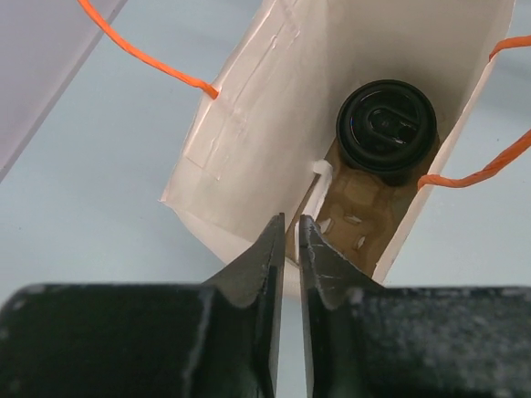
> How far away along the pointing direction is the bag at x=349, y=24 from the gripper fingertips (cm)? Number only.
20.8
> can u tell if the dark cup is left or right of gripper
right
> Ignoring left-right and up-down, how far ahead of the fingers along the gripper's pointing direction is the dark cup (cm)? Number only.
16.3
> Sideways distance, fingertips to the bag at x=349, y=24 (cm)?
right by 4.8
